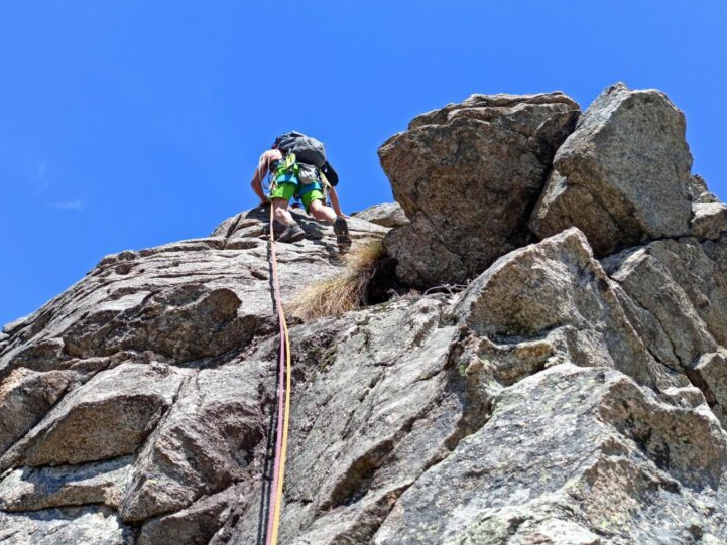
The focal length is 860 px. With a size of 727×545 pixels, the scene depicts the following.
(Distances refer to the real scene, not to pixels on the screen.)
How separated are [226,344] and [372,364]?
8.77 feet

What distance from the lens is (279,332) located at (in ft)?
32.3

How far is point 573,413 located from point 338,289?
17.3 ft

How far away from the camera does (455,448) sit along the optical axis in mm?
5801

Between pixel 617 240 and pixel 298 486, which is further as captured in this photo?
pixel 617 240

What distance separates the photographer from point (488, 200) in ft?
34.7

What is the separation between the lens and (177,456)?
7710mm

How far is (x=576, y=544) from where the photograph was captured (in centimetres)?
419

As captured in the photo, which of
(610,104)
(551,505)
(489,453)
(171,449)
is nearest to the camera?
(551,505)

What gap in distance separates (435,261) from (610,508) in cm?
595

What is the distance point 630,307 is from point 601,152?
6.49ft

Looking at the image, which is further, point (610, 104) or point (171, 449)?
point (610, 104)

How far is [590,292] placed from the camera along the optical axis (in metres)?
7.29

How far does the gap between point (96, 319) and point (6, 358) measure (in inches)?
54.6

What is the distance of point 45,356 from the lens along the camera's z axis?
10.5m

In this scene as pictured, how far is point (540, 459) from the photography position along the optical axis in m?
5.17

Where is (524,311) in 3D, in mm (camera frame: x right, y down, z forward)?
(1259, 308, 6753)

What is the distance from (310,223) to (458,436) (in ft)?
30.5

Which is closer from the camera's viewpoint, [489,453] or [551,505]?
[551,505]

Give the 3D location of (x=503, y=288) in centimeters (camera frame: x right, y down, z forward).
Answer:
(111, 13, 687)

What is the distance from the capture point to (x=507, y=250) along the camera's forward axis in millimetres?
10307

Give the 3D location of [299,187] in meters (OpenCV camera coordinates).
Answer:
(-1.16, -1.55, 15.65)

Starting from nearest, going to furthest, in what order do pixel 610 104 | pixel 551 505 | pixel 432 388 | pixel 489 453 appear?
pixel 551 505 → pixel 489 453 → pixel 432 388 → pixel 610 104
